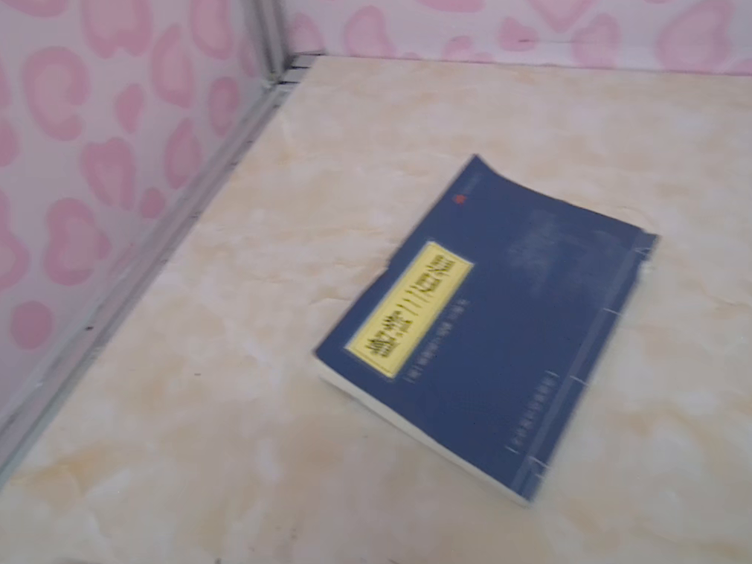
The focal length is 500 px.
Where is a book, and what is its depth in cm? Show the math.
Location: (489, 330)
Edge pixels: (384, 270), (593, 370)
Size in pixels = sqrt((593 - 384)^2 + (370 - 270)^2) = 232 px
Physical size ≈ 12.6 cm
Depth = focal length * physical size / size in pixels = 500 * 12.6 / 232 = 27.2 cm
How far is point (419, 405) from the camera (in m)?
0.257
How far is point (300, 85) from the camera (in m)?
0.496
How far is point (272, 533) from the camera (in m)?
0.244
